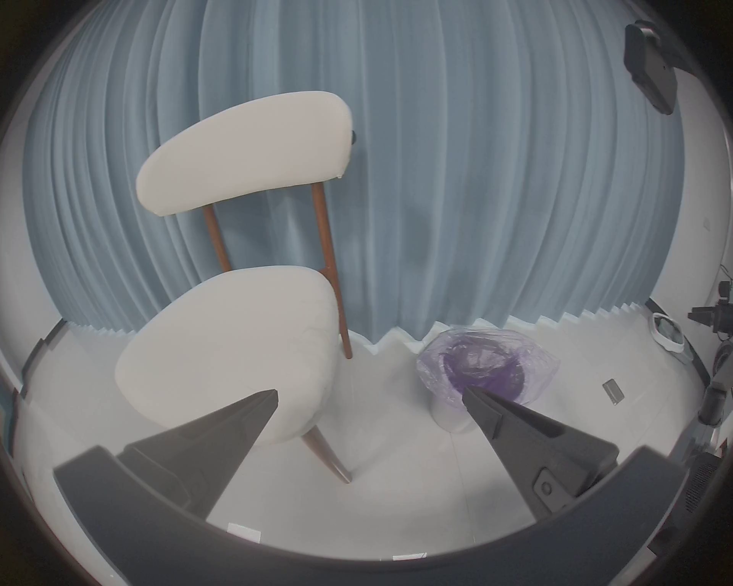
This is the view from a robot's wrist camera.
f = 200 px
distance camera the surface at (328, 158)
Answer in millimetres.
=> 274 millimetres
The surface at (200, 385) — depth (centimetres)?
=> 17.6 centimetres
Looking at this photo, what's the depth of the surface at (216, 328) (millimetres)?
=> 256 millimetres
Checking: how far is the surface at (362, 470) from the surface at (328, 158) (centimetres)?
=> 69.9 centimetres
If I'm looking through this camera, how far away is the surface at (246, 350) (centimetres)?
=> 21.8 centimetres
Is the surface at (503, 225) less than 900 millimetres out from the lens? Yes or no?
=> Yes
